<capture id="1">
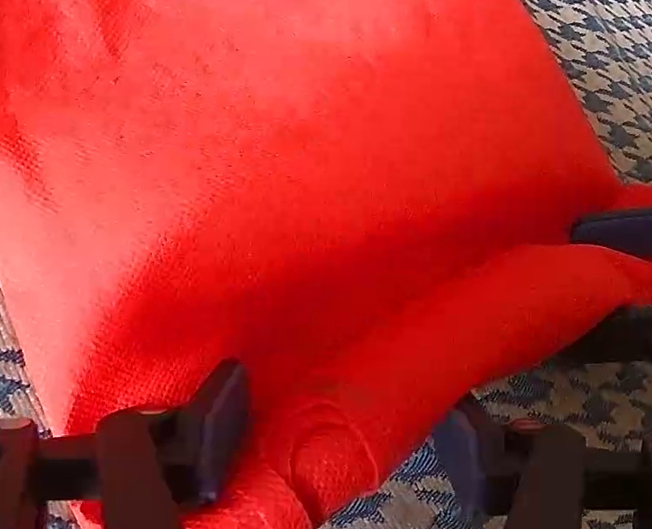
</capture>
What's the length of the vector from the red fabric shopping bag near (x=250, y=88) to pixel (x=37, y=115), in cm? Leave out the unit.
6.1

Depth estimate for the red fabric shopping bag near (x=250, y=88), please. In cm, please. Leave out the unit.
17.7

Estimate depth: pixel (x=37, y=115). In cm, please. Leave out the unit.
14.9

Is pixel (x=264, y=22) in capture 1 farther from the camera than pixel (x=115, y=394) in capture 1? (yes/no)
Yes

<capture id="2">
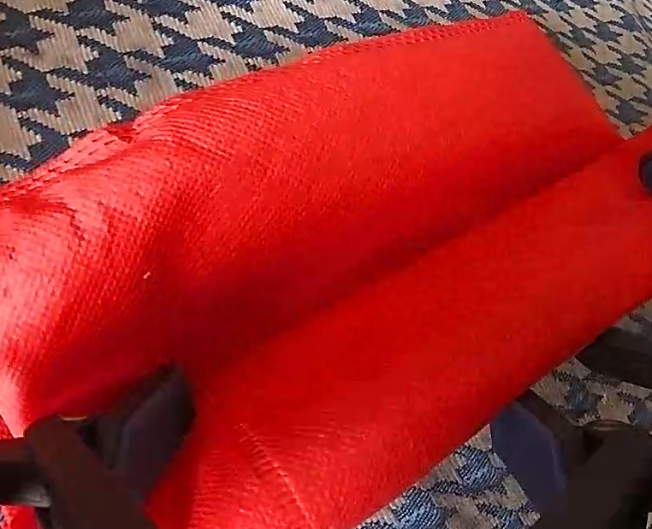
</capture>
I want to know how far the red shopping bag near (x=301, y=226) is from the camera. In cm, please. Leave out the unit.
15.0

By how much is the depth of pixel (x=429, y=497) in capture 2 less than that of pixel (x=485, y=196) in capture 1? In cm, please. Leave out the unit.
2.9

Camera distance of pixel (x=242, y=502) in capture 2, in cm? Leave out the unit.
11.7

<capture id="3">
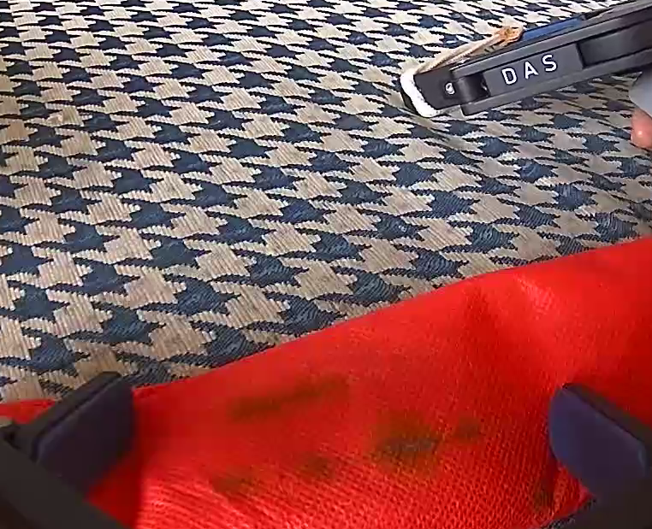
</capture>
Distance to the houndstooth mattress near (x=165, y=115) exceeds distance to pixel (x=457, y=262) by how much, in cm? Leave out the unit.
5.1

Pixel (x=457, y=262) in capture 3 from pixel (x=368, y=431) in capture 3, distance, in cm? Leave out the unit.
9.5

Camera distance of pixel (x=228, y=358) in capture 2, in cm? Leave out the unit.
14.9

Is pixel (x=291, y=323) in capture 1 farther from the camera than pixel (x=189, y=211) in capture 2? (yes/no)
Yes

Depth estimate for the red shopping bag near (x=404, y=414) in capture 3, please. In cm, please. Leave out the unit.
13.8

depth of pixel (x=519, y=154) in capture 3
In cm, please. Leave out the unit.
26.5

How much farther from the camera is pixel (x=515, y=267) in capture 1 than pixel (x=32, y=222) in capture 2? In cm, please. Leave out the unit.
5.6

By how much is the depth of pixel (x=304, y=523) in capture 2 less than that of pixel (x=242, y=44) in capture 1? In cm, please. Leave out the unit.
6.2

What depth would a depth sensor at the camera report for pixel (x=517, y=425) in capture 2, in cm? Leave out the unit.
13.0

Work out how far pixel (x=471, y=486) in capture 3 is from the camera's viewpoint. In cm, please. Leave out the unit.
13.0

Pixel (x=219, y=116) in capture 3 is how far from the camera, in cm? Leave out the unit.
26.7

